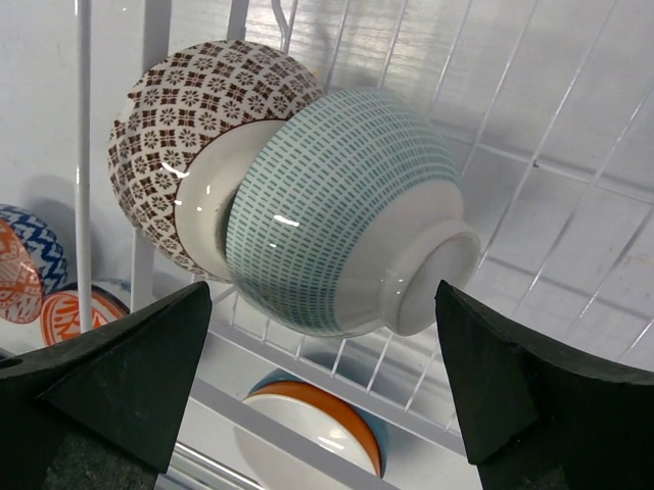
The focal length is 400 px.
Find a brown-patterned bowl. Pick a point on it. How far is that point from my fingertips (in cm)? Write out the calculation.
Where the fingertips would meet: at (320, 293), depth ≈ 14.9 cm
Brown-patterned bowl: at (200, 114), depth ≈ 14.5 cm
Ahead = object depth - fingertip depth = 14.5 - 14.9 = -0.4 cm
Right of the fingertips ≈ -4.3 cm
Down from the fingertips ≈ -6.5 cm
Straight-line distance = √(ahead² + right² + down²) = √((-0.4)² + (-4.3)² + (-6.5)²) = 7.8 cm
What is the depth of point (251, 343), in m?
0.278
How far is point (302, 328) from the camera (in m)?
0.157
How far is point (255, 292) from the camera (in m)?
0.153
